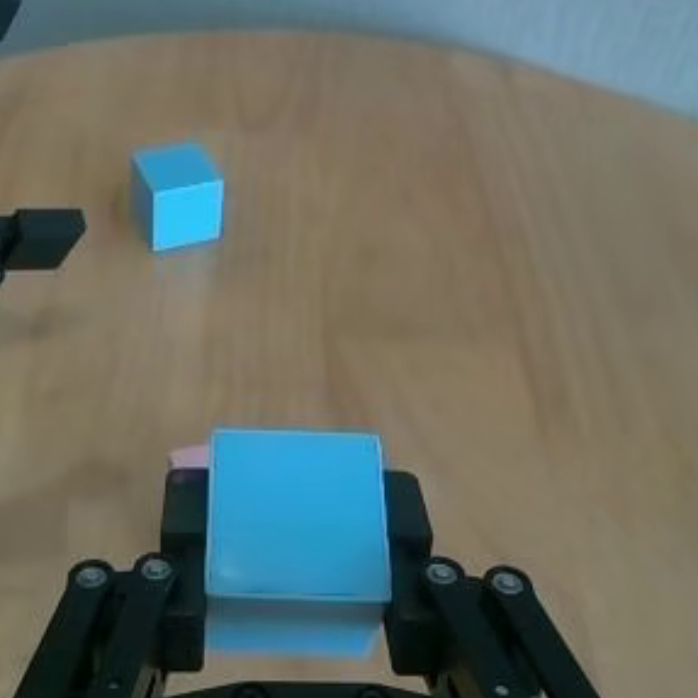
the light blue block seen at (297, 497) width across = 2.7 centimeters
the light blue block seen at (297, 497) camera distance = 15.0 centimeters
